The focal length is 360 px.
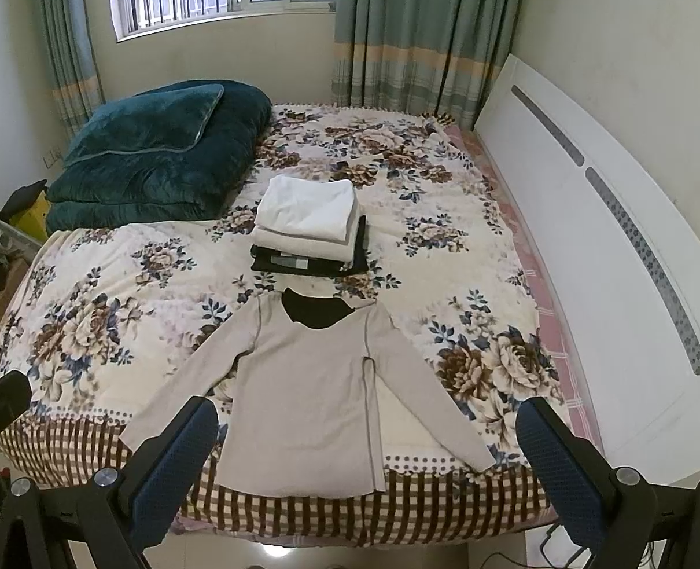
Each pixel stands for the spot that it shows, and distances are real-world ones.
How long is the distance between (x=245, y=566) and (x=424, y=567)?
684 mm

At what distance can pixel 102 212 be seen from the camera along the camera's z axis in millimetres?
958

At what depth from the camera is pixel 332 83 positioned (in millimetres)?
1740

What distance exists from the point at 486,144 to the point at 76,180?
174.4 cm

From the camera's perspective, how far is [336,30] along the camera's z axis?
149.9cm

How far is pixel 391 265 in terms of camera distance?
0.895 metres

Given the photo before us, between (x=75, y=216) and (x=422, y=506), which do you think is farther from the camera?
(x=75, y=216)

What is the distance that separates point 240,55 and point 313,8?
472 millimetres

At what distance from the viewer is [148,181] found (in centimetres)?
95.2

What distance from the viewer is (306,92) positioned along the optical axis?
179.7 cm

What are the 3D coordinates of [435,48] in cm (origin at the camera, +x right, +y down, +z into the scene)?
(40.2, -116.0, 143.5)

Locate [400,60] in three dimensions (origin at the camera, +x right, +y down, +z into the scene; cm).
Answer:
(23.3, -111.7, 151.5)

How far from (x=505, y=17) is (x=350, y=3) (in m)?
0.763

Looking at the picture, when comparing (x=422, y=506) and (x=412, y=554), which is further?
(x=412, y=554)

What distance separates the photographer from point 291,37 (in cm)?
155.1

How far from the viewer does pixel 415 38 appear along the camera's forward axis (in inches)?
56.12

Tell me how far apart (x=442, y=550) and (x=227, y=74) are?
255.7 cm

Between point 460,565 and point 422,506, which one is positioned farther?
point 460,565

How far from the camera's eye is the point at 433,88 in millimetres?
1607

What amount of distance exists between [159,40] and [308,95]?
3.243 feet

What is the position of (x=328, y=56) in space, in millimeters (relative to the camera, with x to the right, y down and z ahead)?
(-127, -1218, 1629)
